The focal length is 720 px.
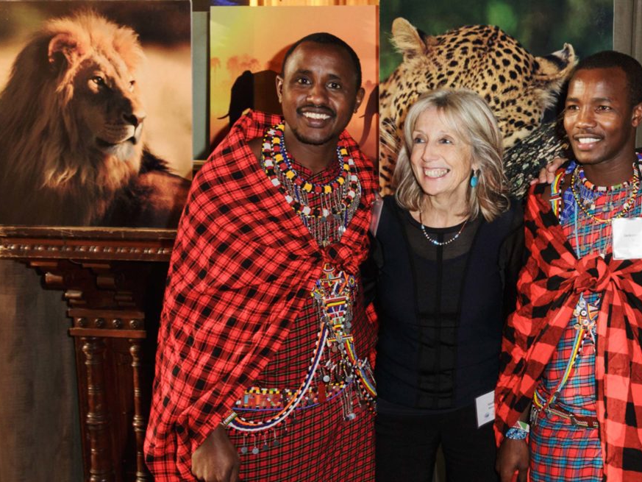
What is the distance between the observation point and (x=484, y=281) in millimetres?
1891

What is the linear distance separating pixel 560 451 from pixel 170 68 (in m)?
1.77

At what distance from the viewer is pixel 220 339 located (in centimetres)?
177

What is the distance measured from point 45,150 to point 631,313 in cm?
199

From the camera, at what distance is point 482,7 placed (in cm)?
260

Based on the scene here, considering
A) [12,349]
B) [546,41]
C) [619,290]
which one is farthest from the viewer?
[12,349]

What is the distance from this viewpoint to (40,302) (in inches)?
121

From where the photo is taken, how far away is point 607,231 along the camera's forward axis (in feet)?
5.65

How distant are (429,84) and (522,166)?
45cm

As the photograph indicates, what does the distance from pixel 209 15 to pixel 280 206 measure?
131 cm

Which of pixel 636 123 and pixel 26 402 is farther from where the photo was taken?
pixel 26 402

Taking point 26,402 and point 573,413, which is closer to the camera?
point 573,413

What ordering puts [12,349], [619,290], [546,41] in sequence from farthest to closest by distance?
1. [12,349]
2. [546,41]
3. [619,290]

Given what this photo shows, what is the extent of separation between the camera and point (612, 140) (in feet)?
5.52

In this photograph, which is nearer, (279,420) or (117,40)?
(279,420)

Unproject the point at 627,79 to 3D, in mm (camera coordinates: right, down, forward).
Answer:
(722, -381, 1696)

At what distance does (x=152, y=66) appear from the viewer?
2568mm

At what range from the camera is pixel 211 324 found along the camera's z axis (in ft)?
5.80

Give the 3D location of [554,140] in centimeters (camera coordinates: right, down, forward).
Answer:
(83, -36, 256)

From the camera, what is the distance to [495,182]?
75.8 inches

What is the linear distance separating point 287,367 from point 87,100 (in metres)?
1.33

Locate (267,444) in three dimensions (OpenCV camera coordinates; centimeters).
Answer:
(-13, 51, 181)

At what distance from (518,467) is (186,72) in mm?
1691
